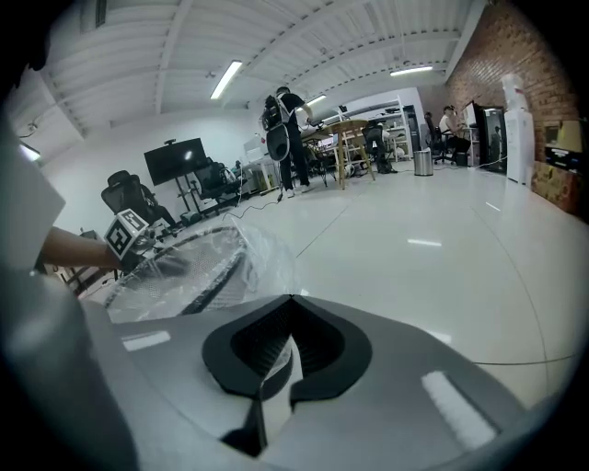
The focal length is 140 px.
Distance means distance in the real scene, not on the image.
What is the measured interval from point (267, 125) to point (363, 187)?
1351 millimetres

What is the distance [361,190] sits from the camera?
1255 millimetres

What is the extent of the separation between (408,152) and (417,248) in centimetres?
475.2

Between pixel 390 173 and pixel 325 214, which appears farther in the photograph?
pixel 390 173

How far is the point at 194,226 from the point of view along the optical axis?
2029 mm

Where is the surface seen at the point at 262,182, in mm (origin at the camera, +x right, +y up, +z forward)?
(-767, 1199, 3302)

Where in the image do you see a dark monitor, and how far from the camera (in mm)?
[175, 158], 2130 mm

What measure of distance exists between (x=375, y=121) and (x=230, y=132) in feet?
12.65

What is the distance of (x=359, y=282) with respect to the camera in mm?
358

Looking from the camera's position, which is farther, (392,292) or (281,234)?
(281,234)

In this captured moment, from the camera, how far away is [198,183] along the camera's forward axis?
262.2 centimetres

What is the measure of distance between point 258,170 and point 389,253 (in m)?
3.92

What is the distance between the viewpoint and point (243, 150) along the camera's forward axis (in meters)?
3.59

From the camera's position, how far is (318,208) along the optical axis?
3.533ft

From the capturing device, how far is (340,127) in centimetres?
126.6

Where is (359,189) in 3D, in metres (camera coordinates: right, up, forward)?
(0.682, 0.434, 1.331)

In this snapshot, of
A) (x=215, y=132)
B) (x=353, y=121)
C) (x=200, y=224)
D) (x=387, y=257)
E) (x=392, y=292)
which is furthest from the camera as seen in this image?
(x=215, y=132)

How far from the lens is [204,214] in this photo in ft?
8.57
